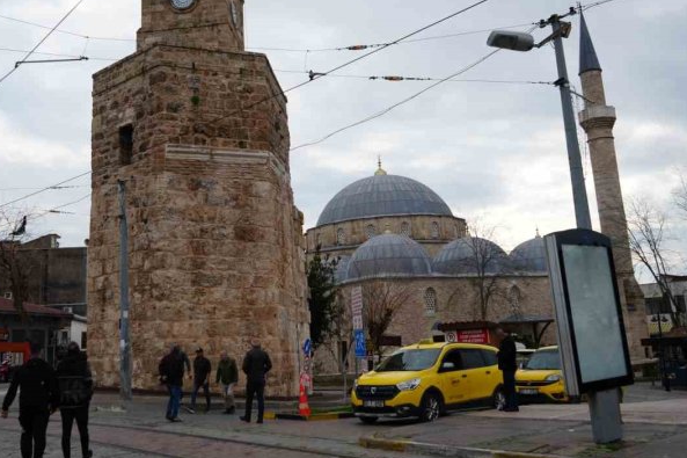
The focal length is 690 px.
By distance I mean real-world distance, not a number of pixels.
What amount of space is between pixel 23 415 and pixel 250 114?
40.5ft

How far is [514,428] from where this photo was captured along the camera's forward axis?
35.7 feet

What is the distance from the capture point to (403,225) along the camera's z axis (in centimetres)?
6544

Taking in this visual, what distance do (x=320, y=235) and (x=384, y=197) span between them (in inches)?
295

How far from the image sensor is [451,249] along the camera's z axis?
55.3 metres

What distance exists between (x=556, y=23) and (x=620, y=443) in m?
5.66

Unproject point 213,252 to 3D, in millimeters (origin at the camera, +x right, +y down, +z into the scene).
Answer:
(-3416, 601, 17978)

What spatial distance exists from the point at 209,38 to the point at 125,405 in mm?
10707

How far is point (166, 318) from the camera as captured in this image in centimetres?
1733

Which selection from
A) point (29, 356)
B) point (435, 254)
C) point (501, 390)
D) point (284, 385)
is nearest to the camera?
point (29, 356)

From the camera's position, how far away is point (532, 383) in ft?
57.0

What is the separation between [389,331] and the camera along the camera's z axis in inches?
1953

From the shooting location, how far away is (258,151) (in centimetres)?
1890

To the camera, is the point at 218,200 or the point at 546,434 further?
the point at 218,200

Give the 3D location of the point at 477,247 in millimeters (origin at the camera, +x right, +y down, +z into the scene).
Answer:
(10182, 1369, 52697)

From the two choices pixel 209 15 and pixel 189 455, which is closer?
pixel 189 455

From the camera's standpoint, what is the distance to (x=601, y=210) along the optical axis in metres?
42.2

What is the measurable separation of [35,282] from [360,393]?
54.9 metres

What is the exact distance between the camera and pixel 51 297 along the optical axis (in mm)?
60937

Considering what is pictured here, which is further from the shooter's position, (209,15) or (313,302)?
(313,302)

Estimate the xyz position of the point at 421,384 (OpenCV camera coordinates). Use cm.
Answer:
(142, 285, 1292)

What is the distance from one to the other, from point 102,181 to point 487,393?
38.8 feet

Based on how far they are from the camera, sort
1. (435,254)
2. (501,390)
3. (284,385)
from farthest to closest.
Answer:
(435,254) → (284,385) → (501,390)
